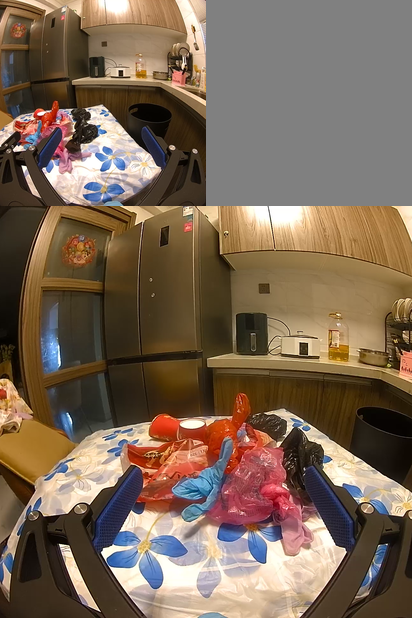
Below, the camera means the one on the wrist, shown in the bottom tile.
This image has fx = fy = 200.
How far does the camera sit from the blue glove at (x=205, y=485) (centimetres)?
Looking through the camera, the blue glove at (x=205, y=485) is about 25.2 centimetres away.

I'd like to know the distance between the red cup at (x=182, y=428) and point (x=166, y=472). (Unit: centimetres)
Straight-line distance, the red cup at (x=182, y=428) to point (x=166, y=472): 11.1 centimetres.

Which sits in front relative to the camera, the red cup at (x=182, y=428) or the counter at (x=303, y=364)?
Comparing the red cup at (x=182, y=428) and the counter at (x=303, y=364), the smaller distance from the camera belongs to the red cup.

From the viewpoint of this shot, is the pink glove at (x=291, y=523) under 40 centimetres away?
yep

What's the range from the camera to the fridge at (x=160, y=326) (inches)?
The fridge at (x=160, y=326) has a depth from the camera of 37.9 inches.

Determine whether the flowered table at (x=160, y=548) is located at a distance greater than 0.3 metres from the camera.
nope

